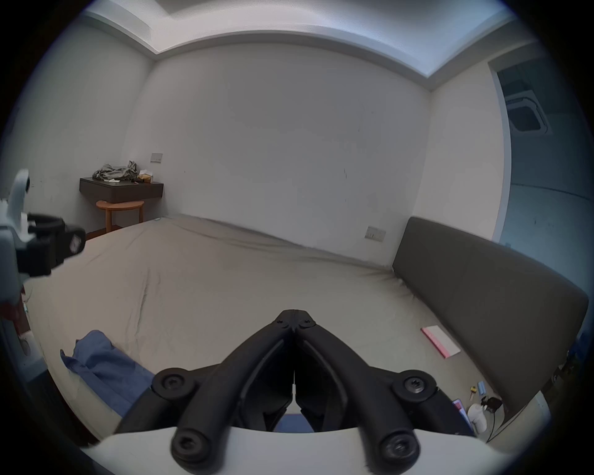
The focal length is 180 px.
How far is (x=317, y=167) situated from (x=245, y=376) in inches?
53.85

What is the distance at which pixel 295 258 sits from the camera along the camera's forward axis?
1.125m

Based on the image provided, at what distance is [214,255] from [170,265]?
252 mm

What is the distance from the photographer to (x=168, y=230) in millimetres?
968

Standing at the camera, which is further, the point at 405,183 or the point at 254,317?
the point at 405,183

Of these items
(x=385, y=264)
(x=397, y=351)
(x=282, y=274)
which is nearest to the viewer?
(x=397, y=351)

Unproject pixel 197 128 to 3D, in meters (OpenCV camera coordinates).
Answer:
(-0.889, -0.979, 1.203)

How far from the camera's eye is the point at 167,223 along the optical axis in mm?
1068

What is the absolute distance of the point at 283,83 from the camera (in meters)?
1.091

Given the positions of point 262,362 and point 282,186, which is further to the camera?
point 282,186

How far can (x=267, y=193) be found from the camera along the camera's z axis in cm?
133.6

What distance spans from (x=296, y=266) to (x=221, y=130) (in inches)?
49.56

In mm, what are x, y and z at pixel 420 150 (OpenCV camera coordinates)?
(1085, -767, 1174)

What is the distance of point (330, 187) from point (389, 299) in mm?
897

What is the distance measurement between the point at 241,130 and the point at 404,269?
5.605 ft

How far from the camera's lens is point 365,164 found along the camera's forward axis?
4.079ft

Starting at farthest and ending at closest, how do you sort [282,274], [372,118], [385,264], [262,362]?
[385,264], [372,118], [282,274], [262,362]

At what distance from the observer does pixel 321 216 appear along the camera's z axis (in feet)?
4.468

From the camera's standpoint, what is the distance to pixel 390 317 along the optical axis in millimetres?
689

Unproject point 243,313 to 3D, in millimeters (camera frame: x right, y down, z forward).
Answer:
(-180, 256, 539)

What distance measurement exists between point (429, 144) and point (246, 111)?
1.609m

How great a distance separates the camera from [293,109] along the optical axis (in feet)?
3.793

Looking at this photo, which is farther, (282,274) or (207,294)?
(282,274)
